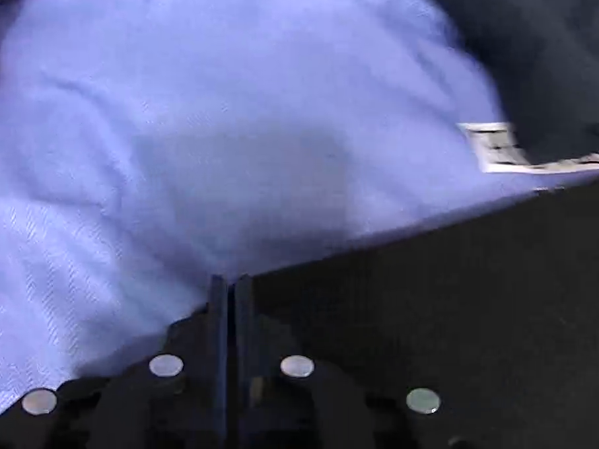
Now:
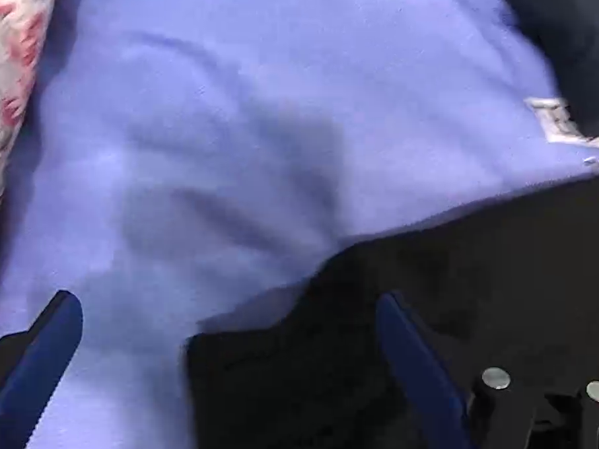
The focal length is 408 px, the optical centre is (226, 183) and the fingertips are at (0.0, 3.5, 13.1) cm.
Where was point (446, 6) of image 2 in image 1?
[371, 25]
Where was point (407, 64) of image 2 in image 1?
[323, 93]
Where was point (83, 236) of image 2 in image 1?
out of view
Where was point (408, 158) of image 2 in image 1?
[310, 198]
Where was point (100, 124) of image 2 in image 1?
[11, 168]
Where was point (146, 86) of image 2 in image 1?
[52, 130]
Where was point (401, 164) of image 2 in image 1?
[302, 204]
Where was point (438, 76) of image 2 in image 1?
[356, 105]
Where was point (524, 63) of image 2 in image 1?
[461, 83]
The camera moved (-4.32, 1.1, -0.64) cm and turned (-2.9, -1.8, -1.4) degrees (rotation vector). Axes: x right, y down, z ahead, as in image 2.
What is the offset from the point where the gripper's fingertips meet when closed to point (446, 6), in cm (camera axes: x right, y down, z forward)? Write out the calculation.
Same point in image 1: (371, 25)
Lens distortion: too large to triangulate
Estimated depth ~ 20.0 cm
Right of the camera ~ 13.1 cm
Down from the camera ~ -10.6 cm
Offset = (right, down, depth) - fingertips = (13.1, -10.6, 20.0) - (0.0, 3.5, 13.1) = (13.1, -14.1, 6.9) cm
Is that point where the fingertips would close? no
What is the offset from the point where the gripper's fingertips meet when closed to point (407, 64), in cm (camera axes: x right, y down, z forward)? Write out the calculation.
Same point in image 1: (323, 93)
Lens distortion: too large to triangulate
Estimated depth ~ 18.9 cm
Right of the camera ~ 9.3 cm
Down from the camera ~ -6.2 cm
Offset = (right, down, depth) - fingertips = (9.3, -6.2, 18.9) - (0.0, 3.5, 13.1) = (9.3, -9.7, 5.8) cm
Is that point where the fingertips would close? no
